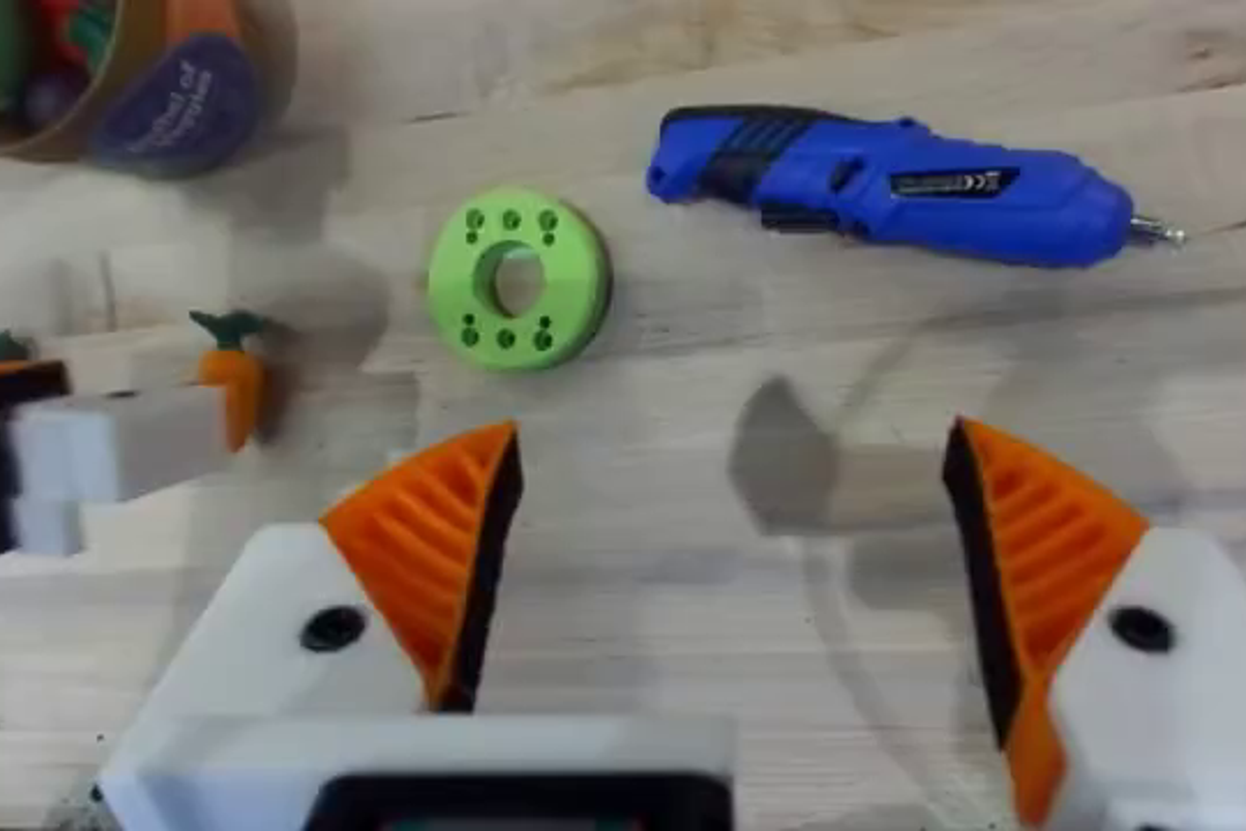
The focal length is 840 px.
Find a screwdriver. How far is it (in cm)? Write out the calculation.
Position in the image: (873, 181)
Edge pixels: (657, 147), (1160, 219)
Apparent size = √((1160 - 657)² + (219 - 147)²) = 508 px
Real size ≈ 21.9 cm
Distance from the camera = focal length × real size / apparent size = 840 × 21.9 / 508 = 36.2 cm
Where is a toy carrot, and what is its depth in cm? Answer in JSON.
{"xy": [231, 370], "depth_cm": 43.3}
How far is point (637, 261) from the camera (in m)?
0.412
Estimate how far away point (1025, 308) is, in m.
0.374
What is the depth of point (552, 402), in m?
0.423
